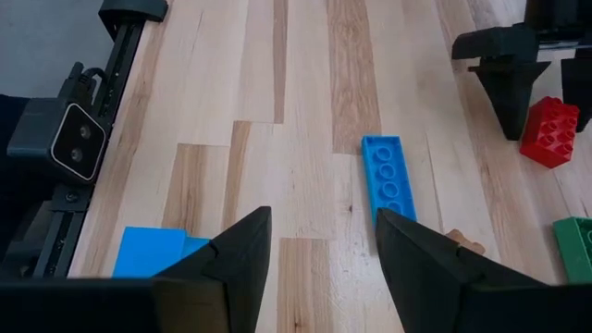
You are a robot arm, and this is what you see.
Query: Exchanging the red block seen at [551, 123] with the blue block seen at [387, 178], does the blue block seen at [387, 178] travel toward the image's right or left side?
Result: right
Query: Which side edge of the image does the blue block seen at [387, 178] fail to be nearer to than the red block seen at [551, 123], left or right?
Result: right
